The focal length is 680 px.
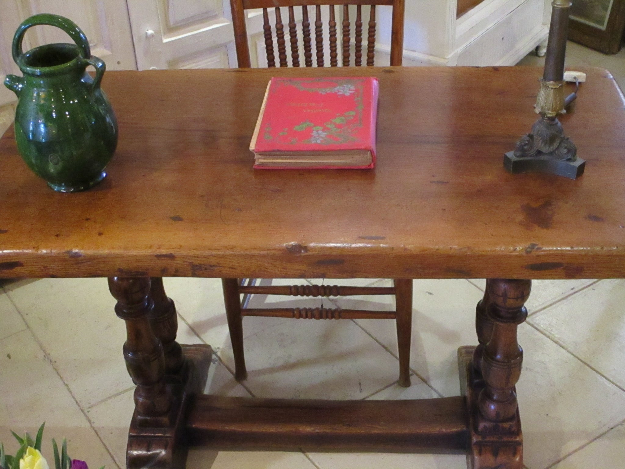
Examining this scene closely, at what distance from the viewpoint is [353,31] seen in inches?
107

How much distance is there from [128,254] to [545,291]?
139cm

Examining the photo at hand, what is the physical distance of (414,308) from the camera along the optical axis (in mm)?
1922

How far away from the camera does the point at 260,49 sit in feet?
8.00

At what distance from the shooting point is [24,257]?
956 millimetres

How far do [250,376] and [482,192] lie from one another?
3.00 feet

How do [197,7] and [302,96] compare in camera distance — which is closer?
[302,96]

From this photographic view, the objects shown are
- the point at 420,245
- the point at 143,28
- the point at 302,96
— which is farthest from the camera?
the point at 143,28

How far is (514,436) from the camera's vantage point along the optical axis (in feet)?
4.52

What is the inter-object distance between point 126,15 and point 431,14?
109 cm

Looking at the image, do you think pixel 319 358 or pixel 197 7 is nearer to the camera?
pixel 319 358

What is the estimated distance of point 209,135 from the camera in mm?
1227

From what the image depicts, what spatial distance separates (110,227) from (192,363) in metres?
0.70

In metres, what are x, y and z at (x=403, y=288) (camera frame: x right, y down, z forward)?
(0.20, 0.12, 1.51)

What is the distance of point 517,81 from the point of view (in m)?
1.37

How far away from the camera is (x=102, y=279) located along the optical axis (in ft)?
6.82

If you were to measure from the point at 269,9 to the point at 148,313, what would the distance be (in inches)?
58.3

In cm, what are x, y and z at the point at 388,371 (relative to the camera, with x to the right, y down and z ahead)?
(19, 35, 172)

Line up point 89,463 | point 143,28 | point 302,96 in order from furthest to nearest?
1. point 143,28
2. point 89,463
3. point 302,96

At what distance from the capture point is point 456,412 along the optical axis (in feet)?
4.83

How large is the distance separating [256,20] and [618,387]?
162cm

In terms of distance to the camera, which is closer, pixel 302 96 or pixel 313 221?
pixel 313 221

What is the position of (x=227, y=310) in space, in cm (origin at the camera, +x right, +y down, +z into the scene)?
(-20, 18, 159)
